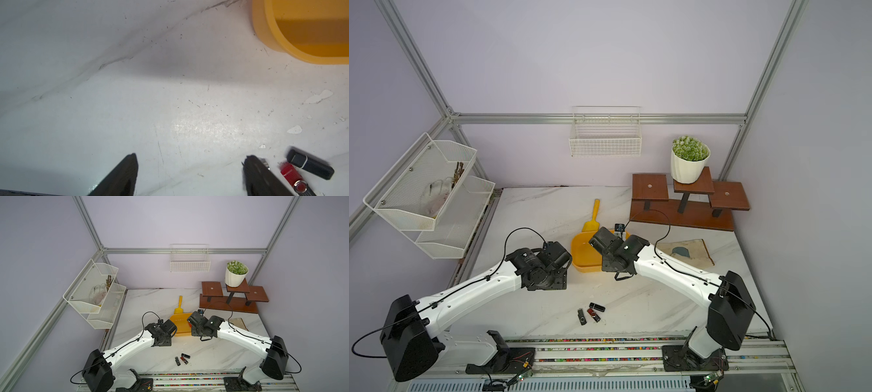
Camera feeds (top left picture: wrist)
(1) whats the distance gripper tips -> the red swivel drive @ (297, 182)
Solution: 17.8 cm
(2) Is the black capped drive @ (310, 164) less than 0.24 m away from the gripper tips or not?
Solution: yes
